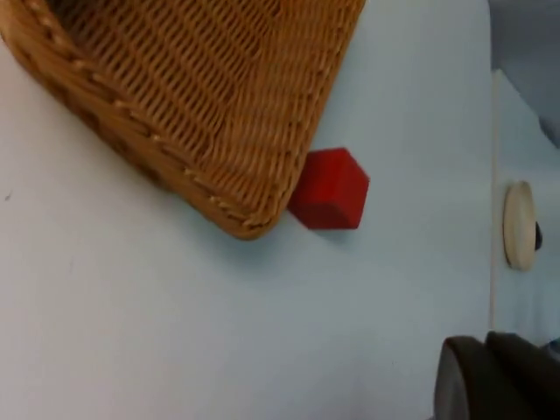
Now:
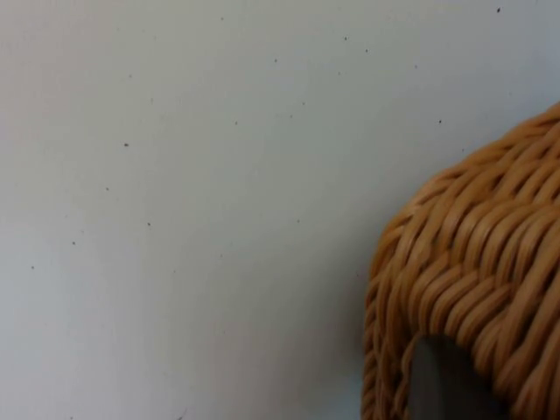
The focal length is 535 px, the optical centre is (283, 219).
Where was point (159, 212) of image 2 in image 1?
out of view
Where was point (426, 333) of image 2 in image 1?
on the gripper
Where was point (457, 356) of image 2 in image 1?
on the gripper
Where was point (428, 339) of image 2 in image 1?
on the gripper
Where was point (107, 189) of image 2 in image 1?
out of view
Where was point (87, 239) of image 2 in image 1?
out of view
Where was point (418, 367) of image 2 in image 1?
on the gripper
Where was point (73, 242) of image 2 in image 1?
out of view
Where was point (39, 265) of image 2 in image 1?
out of view
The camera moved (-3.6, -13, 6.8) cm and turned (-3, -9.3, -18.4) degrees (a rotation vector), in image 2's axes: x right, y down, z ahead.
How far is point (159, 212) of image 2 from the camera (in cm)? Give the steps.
In image 1: out of view, so can't triangulate
Depth ≈ 17.5 cm
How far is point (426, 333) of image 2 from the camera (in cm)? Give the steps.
In image 1: it moves with the camera, so can't triangulate
Depth ≈ 12.0 cm
